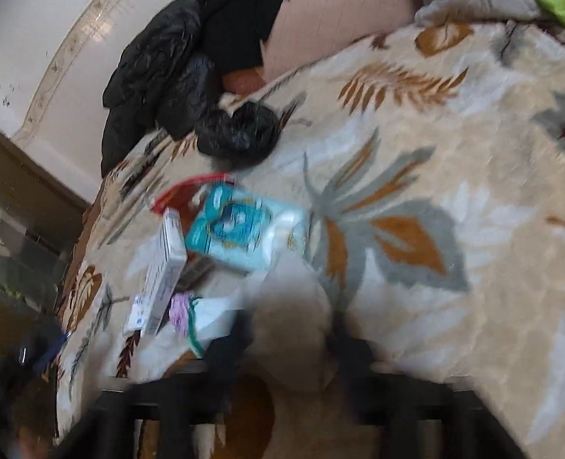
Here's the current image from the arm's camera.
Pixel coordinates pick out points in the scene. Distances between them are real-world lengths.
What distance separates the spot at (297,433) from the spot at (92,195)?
126.6 cm
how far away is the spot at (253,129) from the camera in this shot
23.5 cm
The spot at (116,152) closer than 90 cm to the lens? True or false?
True
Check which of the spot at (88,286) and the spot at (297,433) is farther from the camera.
The spot at (88,286)
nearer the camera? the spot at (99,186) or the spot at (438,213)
The spot at (438,213)
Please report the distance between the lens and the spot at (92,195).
96.2 cm
